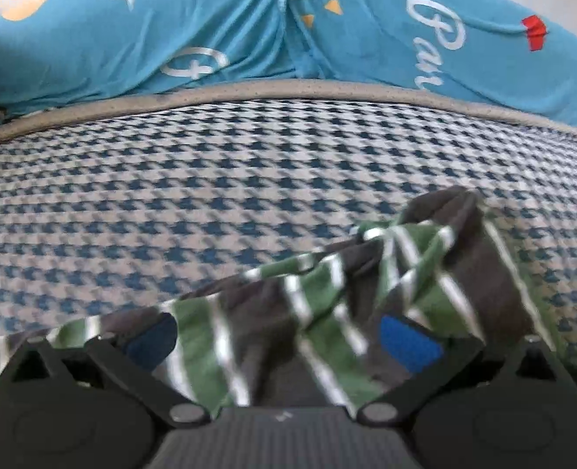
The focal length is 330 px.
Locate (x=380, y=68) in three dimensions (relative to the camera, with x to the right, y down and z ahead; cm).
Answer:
(10.8, -19.4, 34.0)

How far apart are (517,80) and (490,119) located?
0.082 meters

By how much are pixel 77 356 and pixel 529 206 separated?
359 mm

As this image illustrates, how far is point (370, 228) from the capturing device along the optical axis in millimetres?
212

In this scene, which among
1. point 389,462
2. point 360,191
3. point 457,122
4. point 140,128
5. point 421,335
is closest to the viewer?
point 389,462

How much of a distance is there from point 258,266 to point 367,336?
0.081 m

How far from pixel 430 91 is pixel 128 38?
37.0 cm

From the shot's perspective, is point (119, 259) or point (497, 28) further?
point (497, 28)

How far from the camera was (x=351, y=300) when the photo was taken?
190 mm

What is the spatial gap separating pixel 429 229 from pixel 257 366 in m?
0.131

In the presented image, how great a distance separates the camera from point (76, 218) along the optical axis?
0.739 ft

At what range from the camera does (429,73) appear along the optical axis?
1.133 feet

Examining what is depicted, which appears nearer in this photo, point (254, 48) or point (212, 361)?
point (212, 361)

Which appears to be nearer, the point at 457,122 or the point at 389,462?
the point at 389,462

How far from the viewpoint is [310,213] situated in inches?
9.30

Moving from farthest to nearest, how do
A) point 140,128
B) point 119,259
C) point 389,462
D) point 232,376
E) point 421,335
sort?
point 140,128 > point 119,259 > point 232,376 > point 421,335 > point 389,462

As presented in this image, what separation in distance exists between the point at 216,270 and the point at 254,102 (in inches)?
8.07

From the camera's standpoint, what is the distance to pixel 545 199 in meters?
0.272

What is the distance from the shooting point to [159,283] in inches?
7.78

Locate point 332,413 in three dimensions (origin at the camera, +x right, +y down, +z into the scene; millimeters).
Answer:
(9, 37, 60)

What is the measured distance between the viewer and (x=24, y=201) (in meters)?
0.236

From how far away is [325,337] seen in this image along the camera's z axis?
0.591 ft

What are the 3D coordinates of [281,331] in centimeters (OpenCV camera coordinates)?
(-0.4, 5.4, 17.8)
